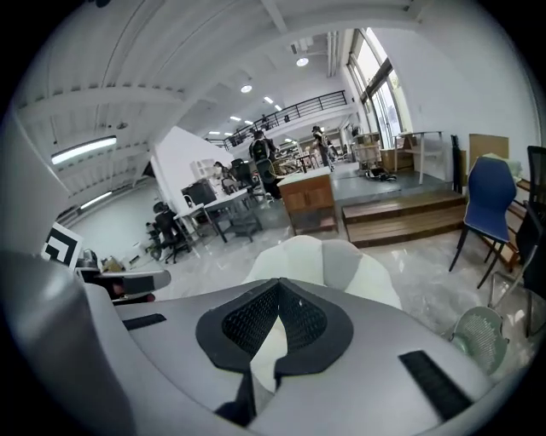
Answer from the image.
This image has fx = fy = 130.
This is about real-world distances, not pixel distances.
Q1. What is the direct line distance between pixel column 213, row 173 and pixel column 325, row 180? Use a full sentence.
A1. Pixel column 325, row 180 lies at a distance from pixel column 213, row 173 of about 4.69 metres.

Q2. Of pixel column 213, row 173 and pixel column 379, row 231, which sits deeper in the scene? Use a full sentence.
A2. Of pixel column 213, row 173 and pixel column 379, row 231, the one with the larger depth is pixel column 213, row 173.

Q3. Measure how far pixel column 184, row 159 and pixel column 170, row 215 are from each other. Use a full sentence.
A3. The distance of pixel column 184, row 159 from pixel column 170, row 215 is about 2.28 metres.

Q4. distance from pixel column 379, row 231 to pixel column 361, row 114? Use a full sentence.
A4. The distance of pixel column 379, row 231 from pixel column 361, row 114 is about 5.98 metres.

Q5. Checking: how far is pixel column 184, row 159 from my camera right now? Use a full sentence.
A5. Seen from the camera, pixel column 184, row 159 lies at a depth of 3.40 metres.

Q6. Determine whether pixel column 325, row 180 or pixel column 206, row 240 is closer to the camera. Use a full sentence.
A6. The nearer to the camera, of pixel column 325, row 180 and pixel column 206, row 240, is pixel column 325, row 180.

Q7. Which one's nearer, pixel column 361, row 114 or pixel column 170, row 215? Use a full sentence.
A7. The nearer to the camera, of pixel column 361, row 114 and pixel column 170, row 215, is pixel column 170, row 215.

